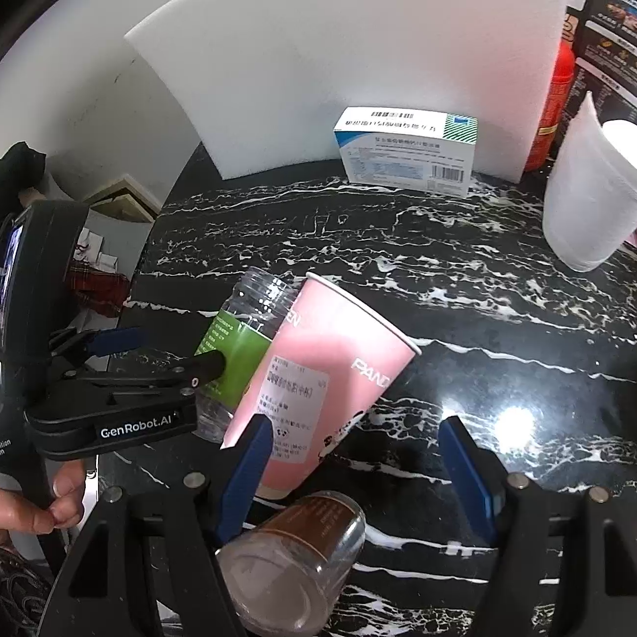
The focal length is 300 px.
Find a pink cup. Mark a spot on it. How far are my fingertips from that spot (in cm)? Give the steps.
Where the fingertips would meet: at (357, 421), depth ≈ 12.9 cm
Pink cup: at (333, 356), depth ≈ 16.2 cm
Ahead = object depth - fingertip depth = 16.2 - 12.9 = 3.3 cm
Right of the fingertips ≈ -1.3 cm
Down from the fingertips ≈ -2.6 cm
Total distance = √(ahead² + right² + down²) = √(3.3² + (-1.3)² + (-2.6)²) = 4.4 cm
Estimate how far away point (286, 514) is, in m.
0.148
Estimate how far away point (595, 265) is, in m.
0.206
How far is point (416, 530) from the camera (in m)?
0.196
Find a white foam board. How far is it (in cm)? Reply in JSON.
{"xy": [268, 93], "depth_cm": 21.2}
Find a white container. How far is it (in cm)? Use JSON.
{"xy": [586, 200], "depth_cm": 15.7}
